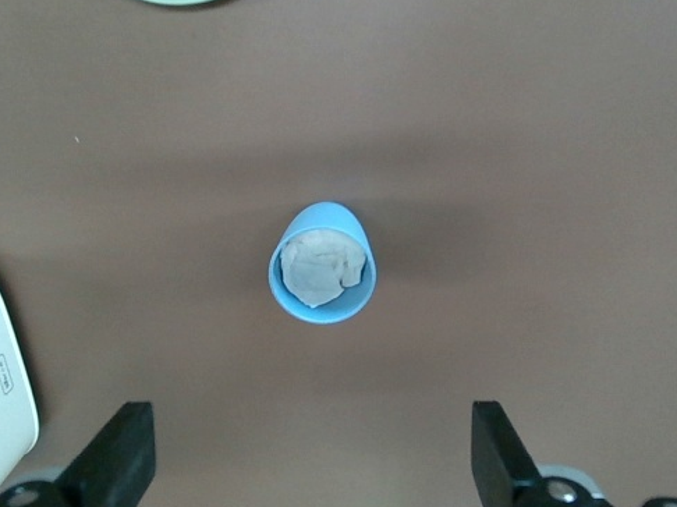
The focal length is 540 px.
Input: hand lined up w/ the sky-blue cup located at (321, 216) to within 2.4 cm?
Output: no
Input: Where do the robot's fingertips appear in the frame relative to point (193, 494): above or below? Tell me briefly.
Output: In the frame, the robot's fingertips are above point (193, 494).
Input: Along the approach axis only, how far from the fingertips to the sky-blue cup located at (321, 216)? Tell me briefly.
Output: 27.2 cm or so.
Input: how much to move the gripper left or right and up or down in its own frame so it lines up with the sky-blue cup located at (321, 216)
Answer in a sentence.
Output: Shift 1.2 cm to the left and 3.3 cm up.
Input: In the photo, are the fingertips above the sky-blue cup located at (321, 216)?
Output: No.
